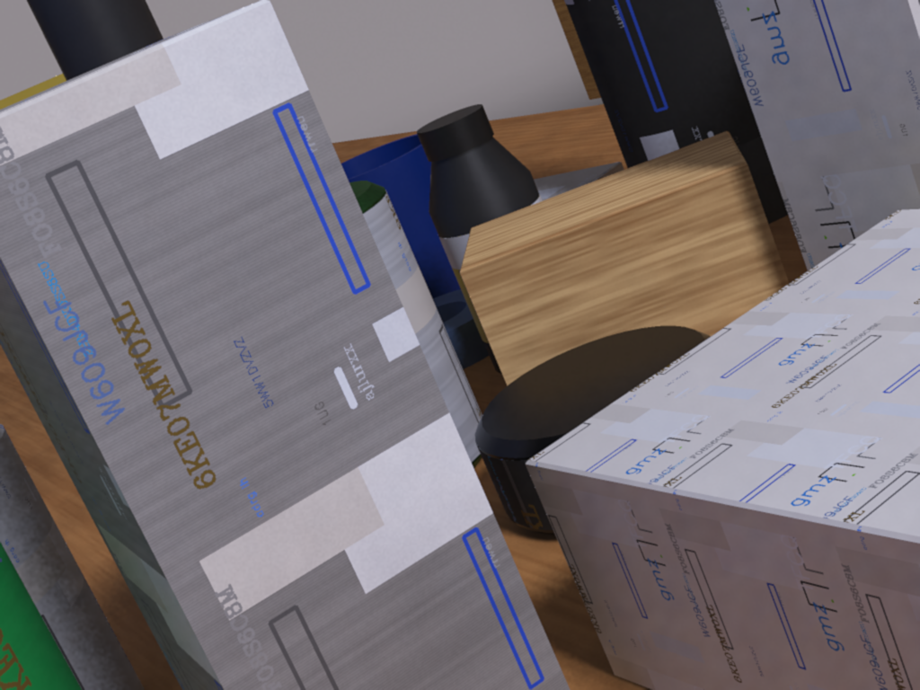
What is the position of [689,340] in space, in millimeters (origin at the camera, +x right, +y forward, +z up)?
(74, 463, 1)

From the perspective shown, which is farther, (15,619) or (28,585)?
(28,585)

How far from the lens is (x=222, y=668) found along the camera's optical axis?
29.9 centimetres

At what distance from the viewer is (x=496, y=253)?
53.0 centimetres

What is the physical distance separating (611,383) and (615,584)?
12.5 centimetres

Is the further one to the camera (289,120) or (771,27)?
(771,27)

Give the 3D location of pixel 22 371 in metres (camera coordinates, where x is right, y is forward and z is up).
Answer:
(-0.099, 0.325, -0.006)

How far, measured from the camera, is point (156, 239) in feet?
0.935

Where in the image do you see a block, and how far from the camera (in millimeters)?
(624, 257), 523 millimeters

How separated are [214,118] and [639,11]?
0.393m

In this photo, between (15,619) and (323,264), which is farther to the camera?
(15,619)

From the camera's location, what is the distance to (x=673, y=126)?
661 mm

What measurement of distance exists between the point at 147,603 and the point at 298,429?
0.223ft

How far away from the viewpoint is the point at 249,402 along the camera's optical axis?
0.973 ft

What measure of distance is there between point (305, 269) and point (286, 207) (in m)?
0.013

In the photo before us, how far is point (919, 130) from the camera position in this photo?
1.449ft

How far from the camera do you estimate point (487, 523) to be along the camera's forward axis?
32.5 centimetres

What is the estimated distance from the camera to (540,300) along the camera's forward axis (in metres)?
0.530
